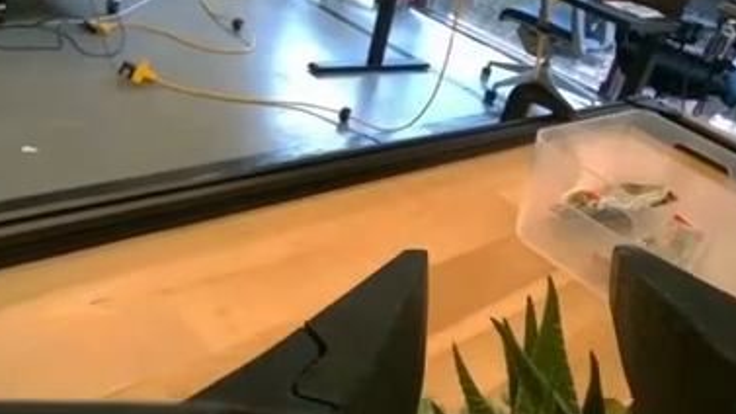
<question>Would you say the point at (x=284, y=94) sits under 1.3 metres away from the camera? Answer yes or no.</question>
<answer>No</answer>
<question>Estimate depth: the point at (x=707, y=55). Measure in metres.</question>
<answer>2.12 metres</answer>
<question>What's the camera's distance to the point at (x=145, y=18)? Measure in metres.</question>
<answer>2.89 metres</answer>
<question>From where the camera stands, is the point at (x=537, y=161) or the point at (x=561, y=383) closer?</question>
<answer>The point at (x=561, y=383)</answer>
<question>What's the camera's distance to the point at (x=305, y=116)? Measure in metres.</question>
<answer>2.42 metres</answer>
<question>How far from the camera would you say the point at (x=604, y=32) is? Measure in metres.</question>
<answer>2.72 metres</answer>
